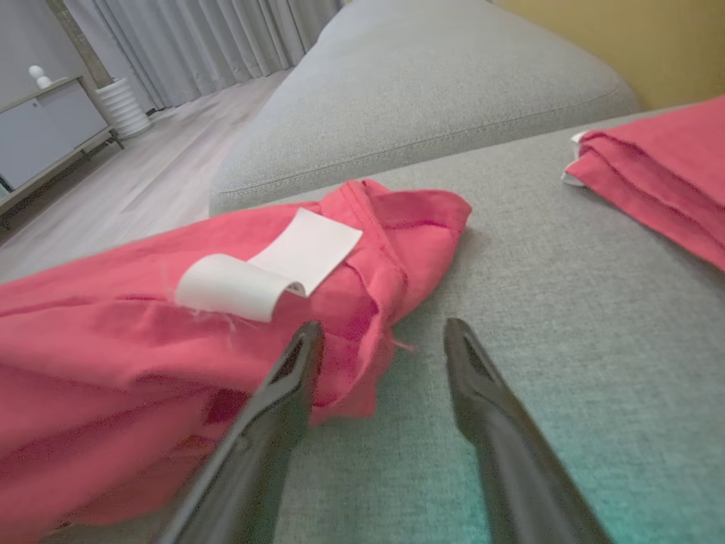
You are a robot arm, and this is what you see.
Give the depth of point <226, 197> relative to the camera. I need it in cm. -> 48.5 cm
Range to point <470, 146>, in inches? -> 16.2 in
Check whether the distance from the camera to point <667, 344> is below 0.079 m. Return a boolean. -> false
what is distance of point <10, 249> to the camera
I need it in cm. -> 174.6 cm
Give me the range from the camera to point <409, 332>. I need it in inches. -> 5.6 in
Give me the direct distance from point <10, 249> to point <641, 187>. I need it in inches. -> 93.2 in
